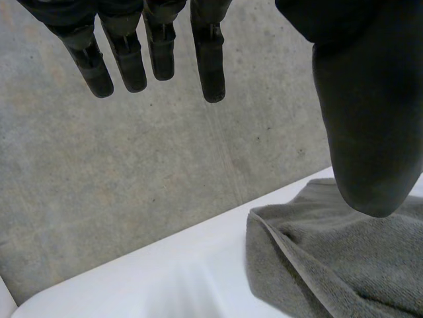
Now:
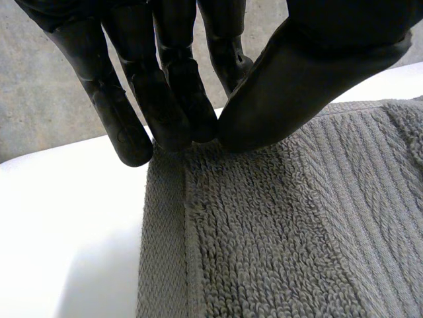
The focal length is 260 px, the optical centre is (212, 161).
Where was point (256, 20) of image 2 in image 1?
[237, 134]
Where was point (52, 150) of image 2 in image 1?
[64, 285]
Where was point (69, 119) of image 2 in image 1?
[78, 252]
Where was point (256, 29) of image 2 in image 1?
[238, 141]
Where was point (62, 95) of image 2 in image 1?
[71, 233]
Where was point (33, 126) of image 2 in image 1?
[48, 264]
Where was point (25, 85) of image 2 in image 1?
[40, 231]
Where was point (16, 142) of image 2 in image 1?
[34, 281]
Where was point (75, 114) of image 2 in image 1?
[84, 247]
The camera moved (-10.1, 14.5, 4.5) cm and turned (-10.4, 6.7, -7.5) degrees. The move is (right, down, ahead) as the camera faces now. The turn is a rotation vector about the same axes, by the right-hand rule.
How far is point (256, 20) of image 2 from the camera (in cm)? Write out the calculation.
In image 1: (237, 134)
Lens distortion: small
Without the rotation = (237, 134) rotated by (10.4, -6.7, 7.5) degrees = (213, 87)
Disparity in y = 87 - 20 = 67 px
Pixels from centre = 87 - 161 = -74 px
Depth = (focal length * move down - pixels from centre * move ahead) / disparity = (260 * 14.5 - (-74) * 4.5) / 67 = (3770 - (-333)) / 67 = 4103 / 67 = 61.2 cm
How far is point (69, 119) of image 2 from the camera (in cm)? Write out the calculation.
In image 1: (78, 252)
Lens distortion: small
Without the rotation = (78, 252) rotated by (10.4, -6.7, 7.5) degrees = (35, 186)
Disparity in y = 186 - 119 = 67 px
Pixels from centre = 186 - 161 = 25 px
Depth = (focal length * move down - pixels from centre * move ahead) / disparity = (260 * 14.5 - 25 * 4.5) / 67 = (3770 - 112.5) / 67 = 3657.5 / 67 = 54.6 cm
